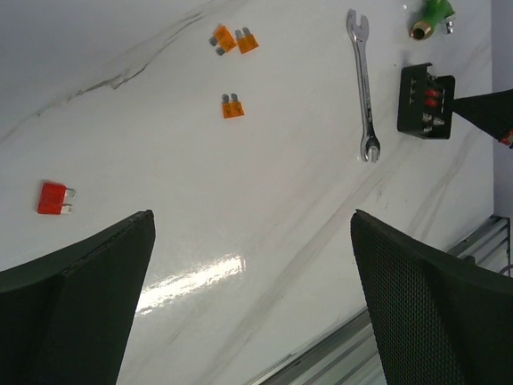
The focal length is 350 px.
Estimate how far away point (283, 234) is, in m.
0.338
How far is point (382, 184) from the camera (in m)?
0.443
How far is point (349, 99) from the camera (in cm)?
39.3
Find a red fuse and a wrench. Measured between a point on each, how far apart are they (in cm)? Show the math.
Red fuse: at (54, 193), depth ≈ 21.4 cm
Wrench: at (357, 33), depth ≈ 39.1 cm
Gap in the image plane ≈ 29.5 cm
Depth gap = 39.1 - 21.4 = 17.7 cm
Distance = √(gap in the image plane² + depth gap²) = √(29.5² + 17.7²) = 34.4 cm
